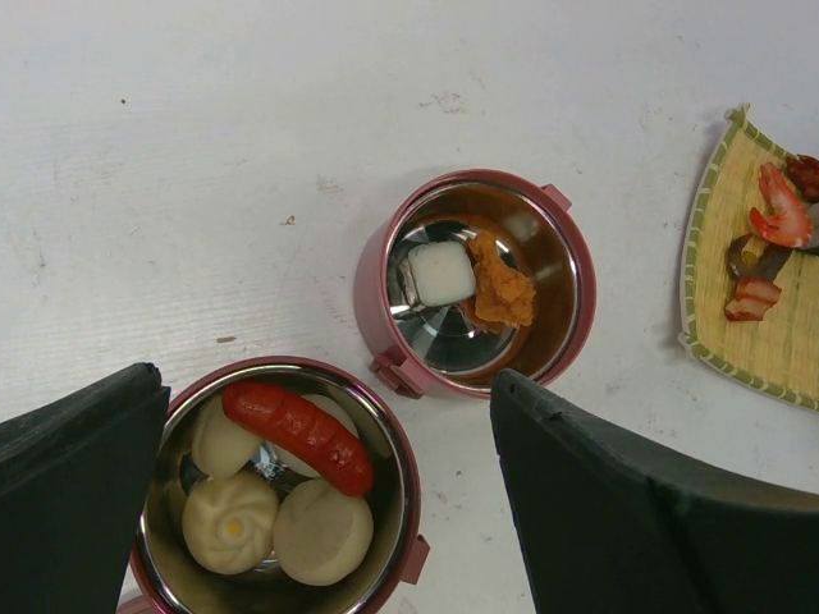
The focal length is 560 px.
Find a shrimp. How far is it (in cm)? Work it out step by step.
Pixel: (786, 229)
Edges: (752, 225), (796, 196)
Size in the image = sqrt((796 - 752)^2 + (225 - 196)^2) = 53 px
Physical size: about 4.5 cm
Distance = focal length * physical size / size in the image = 560 * 4.5 / 53 = 47.5 cm
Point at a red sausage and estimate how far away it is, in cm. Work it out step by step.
Pixel: (265, 408)
Edges: (230, 384), (372, 477)
Size in the image = sqrt((372 - 230)^2 + (477 - 384)^2) = 170 px
Physical size: about 9.2 cm
Distance = focal length * physical size / size in the image = 560 * 9.2 / 170 = 30.3 cm
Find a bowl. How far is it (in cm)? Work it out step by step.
Pixel: (447, 207)
Edges: (355, 283), (595, 283)
Size in the image = 595 - 355 = 240 px
Physical size: about 15.6 cm
Distance = focal length * physical size / size in the image = 560 * 15.6 / 240 = 36.4 cm
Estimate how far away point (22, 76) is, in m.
0.362
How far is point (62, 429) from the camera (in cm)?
9.7
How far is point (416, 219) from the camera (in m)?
0.371
